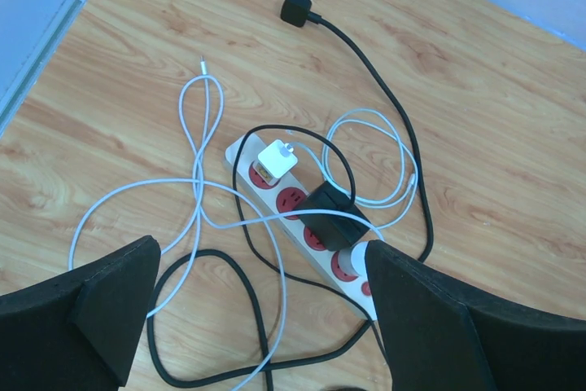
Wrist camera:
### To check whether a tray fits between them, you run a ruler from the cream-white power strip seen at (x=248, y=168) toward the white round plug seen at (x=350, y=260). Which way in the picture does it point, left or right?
right

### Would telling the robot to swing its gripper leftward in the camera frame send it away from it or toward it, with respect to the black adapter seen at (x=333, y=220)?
away from it

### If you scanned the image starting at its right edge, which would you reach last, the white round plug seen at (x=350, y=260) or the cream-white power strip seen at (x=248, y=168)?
the cream-white power strip

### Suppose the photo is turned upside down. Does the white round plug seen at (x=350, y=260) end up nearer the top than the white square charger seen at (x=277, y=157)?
yes

